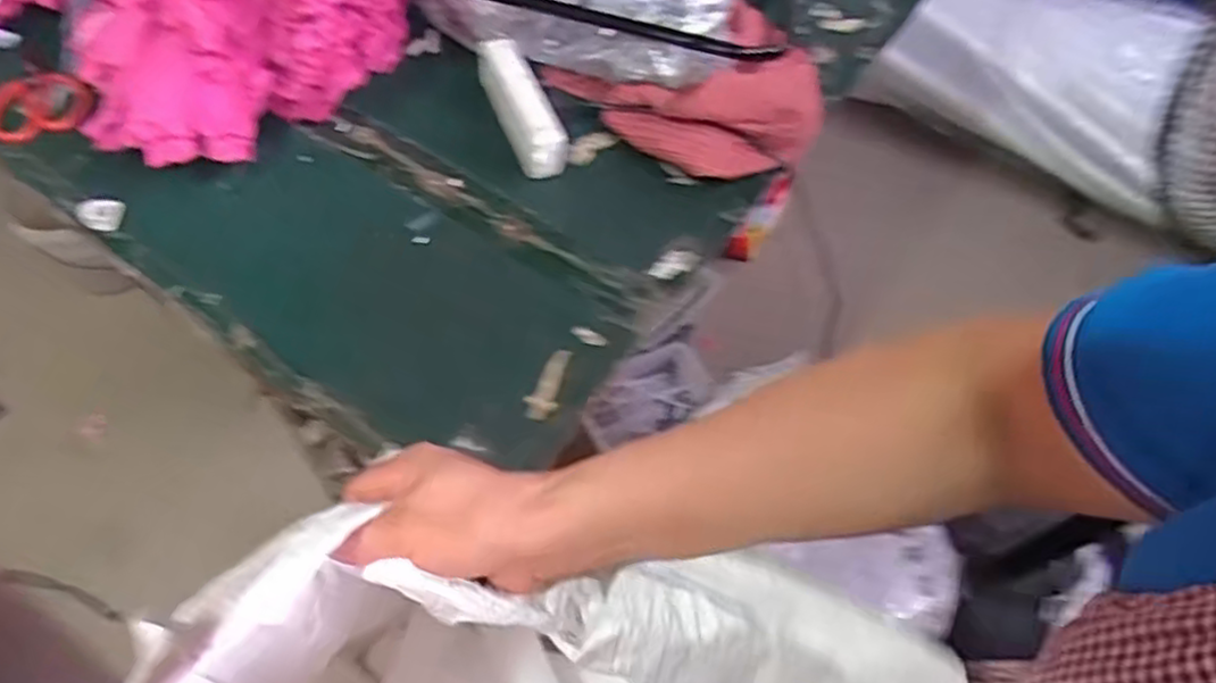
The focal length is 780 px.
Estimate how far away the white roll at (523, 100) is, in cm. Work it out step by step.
Edge pixels: (491, 39), (557, 175)
Physical size ≈ 17.1 cm
Apparent size = √((557 - 491)² + (175 - 39)²) = 151 px
Depth = focal length · physical size / apparent size = 780 · 17.1 / 151 = 88.3 cm
